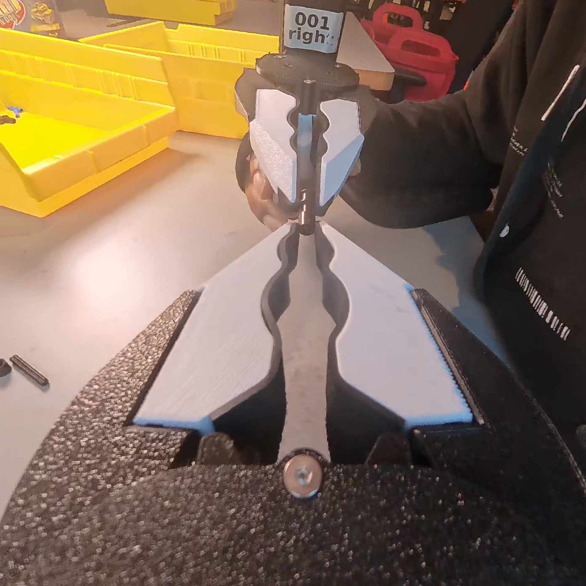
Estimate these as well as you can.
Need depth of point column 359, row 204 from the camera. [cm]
34.5 cm
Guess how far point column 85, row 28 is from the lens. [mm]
691 mm
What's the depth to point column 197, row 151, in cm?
43.8 cm
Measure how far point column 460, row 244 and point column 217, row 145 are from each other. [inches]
13.2 in
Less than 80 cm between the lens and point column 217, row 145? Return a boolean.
true
